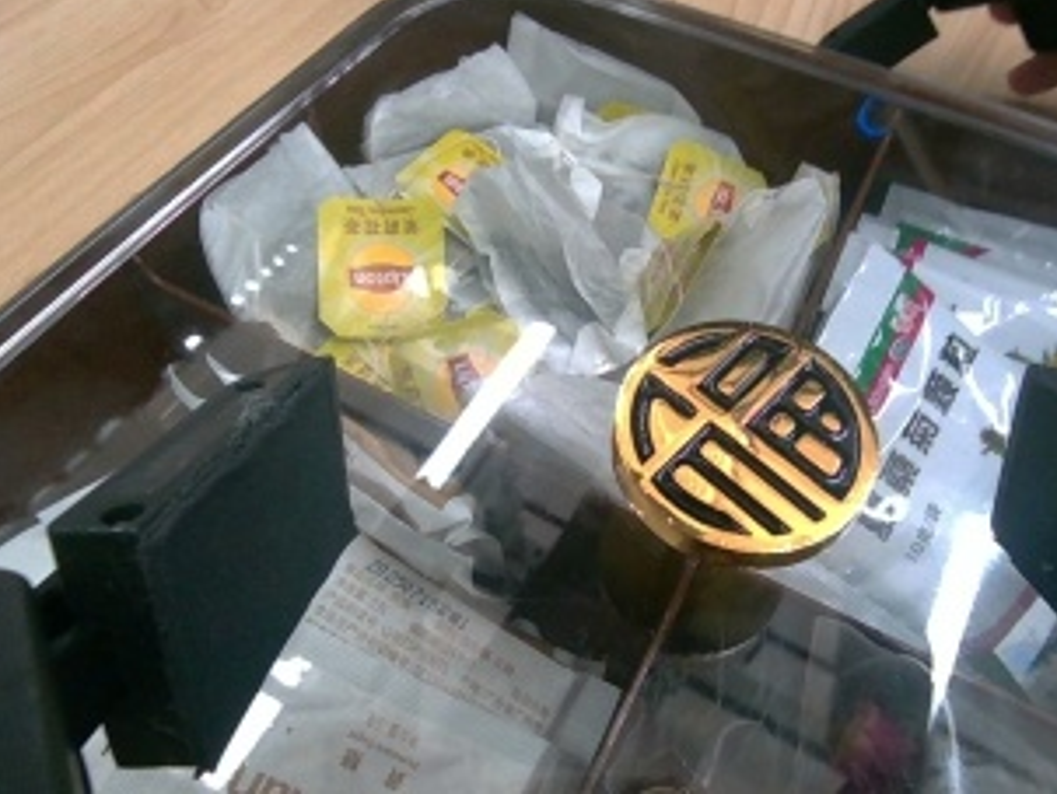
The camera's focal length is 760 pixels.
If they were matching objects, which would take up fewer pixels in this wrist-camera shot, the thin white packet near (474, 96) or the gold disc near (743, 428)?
the thin white packet
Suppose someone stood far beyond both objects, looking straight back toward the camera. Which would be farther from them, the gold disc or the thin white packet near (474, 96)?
the gold disc
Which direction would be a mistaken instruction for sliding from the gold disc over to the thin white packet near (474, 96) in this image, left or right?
right
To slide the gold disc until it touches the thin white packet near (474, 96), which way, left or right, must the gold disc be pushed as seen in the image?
left
